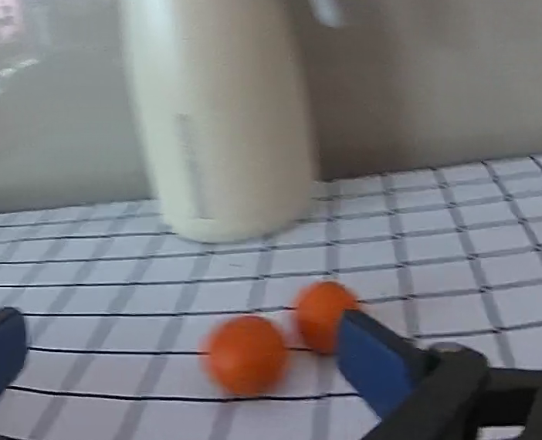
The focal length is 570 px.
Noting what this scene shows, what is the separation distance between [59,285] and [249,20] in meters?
0.240

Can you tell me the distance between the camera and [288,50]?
0.413 meters

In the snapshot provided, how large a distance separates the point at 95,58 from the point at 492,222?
39.2cm

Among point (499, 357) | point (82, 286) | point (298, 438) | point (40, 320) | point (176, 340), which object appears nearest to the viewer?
point (298, 438)

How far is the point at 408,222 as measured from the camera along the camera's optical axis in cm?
42.0

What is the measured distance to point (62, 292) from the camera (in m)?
0.401

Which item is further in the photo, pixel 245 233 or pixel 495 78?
pixel 495 78

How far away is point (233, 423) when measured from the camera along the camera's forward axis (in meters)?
0.262

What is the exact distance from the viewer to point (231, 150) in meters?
0.403

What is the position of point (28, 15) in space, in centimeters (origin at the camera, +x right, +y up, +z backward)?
(-24.1, 20.7, -51.8)

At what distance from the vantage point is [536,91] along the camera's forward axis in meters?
0.493

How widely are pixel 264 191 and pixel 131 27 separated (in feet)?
0.510

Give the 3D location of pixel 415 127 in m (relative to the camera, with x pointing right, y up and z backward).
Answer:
(0.136, 0.083, -0.521)

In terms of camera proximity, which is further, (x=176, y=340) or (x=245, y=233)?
(x=245, y=233)

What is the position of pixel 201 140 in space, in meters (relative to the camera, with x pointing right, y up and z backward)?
(-0.048, 0.055, -0.399)

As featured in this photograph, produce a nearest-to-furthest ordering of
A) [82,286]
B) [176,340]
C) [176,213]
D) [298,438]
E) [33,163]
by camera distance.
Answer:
1. [298,438]
2. [176,340]
3. [82,286]
4. [176,213]
5. [33,163]

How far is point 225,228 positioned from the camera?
42.5cm

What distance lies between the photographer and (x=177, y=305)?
1.205 ft

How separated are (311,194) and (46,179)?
0.304 meters

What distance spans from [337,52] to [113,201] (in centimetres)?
27.5

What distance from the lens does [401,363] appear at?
10.0cm

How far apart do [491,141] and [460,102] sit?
0.162 ft
